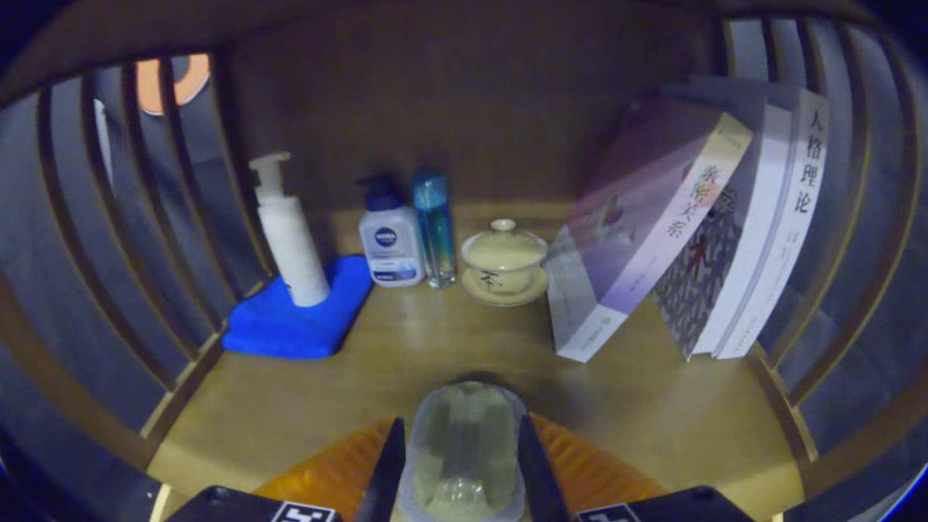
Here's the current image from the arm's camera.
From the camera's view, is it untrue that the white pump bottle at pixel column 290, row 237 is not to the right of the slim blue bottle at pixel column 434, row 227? no
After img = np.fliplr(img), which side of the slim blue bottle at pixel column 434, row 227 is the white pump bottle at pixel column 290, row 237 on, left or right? right
